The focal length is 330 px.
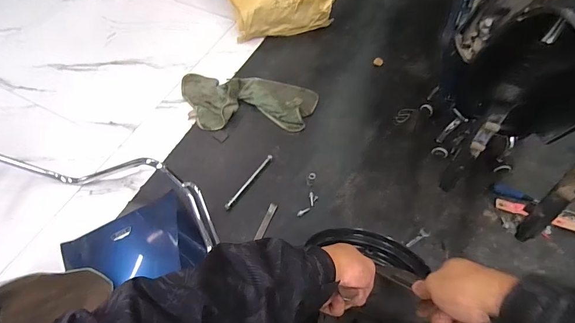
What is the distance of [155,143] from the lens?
3.472 ft

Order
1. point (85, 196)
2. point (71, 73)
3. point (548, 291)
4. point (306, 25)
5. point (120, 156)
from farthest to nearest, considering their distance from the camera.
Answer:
point (306, 25) > point (71, 73) > point (120, 156) > point (85, 196) > point (548, 291)

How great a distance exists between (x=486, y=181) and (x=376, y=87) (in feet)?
1.667

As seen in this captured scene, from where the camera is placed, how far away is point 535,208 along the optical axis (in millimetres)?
734

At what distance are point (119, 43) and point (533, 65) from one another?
54.39 inches

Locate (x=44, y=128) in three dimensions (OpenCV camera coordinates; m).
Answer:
(-0.829, -0.113, 1.036)

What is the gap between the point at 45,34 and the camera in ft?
4.133

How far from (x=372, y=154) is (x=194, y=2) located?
1090 millimetres

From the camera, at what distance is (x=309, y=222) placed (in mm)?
951

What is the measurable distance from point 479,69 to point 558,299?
26.48 inches

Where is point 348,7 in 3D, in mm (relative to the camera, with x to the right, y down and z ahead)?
(251, -659, 1508)

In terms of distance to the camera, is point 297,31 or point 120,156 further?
point 297,31

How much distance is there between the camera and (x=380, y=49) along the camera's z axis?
1.445m

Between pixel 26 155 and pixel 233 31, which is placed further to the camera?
pixel 233 31

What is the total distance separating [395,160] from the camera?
1112mm

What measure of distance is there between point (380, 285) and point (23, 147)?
109.9 cm

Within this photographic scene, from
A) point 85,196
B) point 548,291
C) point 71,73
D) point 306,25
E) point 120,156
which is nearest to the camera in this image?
point 548,291

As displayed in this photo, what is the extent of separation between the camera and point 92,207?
2.941 feet

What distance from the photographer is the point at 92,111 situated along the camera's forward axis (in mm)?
1133

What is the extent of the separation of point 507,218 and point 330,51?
0.867 meters

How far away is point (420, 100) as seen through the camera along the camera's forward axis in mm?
1313

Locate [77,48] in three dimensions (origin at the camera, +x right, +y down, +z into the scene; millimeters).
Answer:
(-858, -460, 1274)
